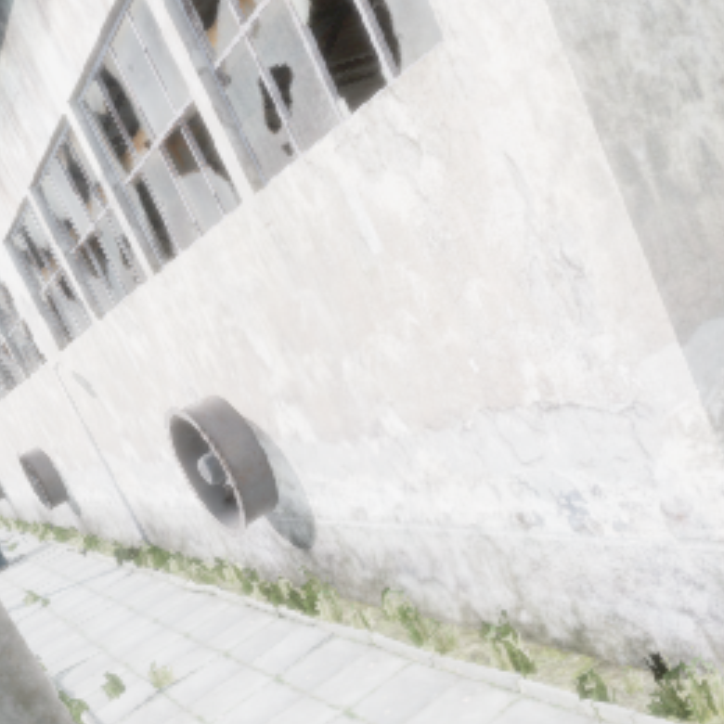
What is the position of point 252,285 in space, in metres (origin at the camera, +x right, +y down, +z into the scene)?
(-1.29, -0.86, 10.78)

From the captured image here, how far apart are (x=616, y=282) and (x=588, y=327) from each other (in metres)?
0.49

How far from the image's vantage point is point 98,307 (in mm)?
17001

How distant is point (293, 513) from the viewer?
42.7 ft

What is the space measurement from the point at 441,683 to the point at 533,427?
3279 mm

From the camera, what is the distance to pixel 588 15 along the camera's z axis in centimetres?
577

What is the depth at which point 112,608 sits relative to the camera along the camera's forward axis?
1876 centimetres

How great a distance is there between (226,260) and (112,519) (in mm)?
15683

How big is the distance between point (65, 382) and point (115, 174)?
9.63m

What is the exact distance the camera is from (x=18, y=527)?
41.4 meters

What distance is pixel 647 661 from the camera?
7321mm

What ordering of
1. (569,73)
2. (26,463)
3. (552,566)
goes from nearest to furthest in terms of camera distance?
(569,73), (552,566), (26,463)

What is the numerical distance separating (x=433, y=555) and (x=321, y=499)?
2.40 m

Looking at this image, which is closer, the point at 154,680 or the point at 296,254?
the point at 296,254

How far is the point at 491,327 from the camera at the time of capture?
290 inches

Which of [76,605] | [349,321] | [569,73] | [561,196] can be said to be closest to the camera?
[569,73]

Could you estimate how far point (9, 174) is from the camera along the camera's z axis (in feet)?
56.8

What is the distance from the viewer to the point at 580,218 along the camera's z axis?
6081 mm

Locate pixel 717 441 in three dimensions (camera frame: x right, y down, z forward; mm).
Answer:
(2396, 551, 5875)

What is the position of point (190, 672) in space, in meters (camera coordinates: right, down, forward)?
(-2.47, 4.54, 12.69)

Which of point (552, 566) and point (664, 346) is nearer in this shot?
point (664, 346)

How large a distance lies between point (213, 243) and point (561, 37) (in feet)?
20.8
